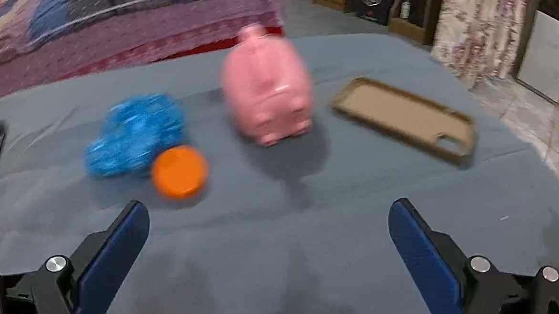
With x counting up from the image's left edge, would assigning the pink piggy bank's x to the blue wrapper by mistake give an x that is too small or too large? too large
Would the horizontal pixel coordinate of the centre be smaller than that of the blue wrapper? no
